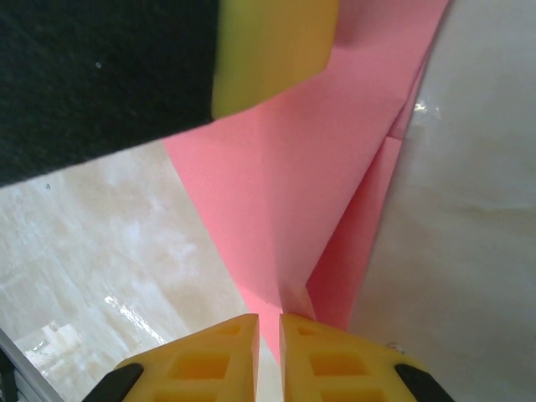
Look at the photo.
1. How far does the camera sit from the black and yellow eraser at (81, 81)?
Looks like 1.3 in.
